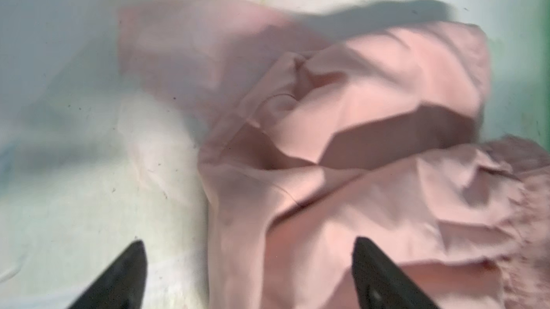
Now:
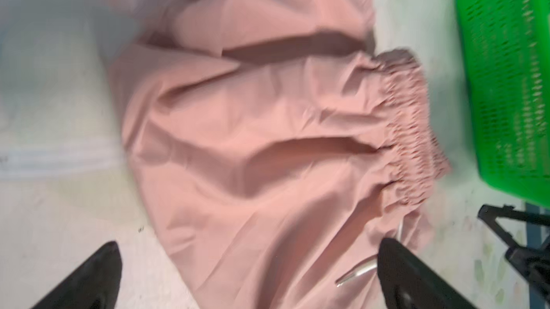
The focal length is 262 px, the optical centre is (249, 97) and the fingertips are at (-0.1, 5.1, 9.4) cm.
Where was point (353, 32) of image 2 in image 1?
[461, 108]
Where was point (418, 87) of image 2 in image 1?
out of view
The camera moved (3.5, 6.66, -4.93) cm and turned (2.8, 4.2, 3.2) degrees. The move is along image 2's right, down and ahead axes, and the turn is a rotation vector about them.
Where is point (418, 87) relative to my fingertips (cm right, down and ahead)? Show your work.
Same point in image 1: out of view, so can't triangulate
Depth ≈ 22.4 cm
Right of the camera = (x - centre x) · depth / focal length = (418 - 249) · 22.4 / 262 = 14.4 cm
Down from the camera = (y - centre y) · depth / focal length = (87 - 97) · 22.4 / 262 = -0.9 cm
From the fingertips = (right, down, depth) - fingertips = (14.4, -0.9, 22.4) - (-0.1, 5.1, 9.4) = (14.5, -6.0, 13.0) cm
Would the fingertips close on that exact spot? no
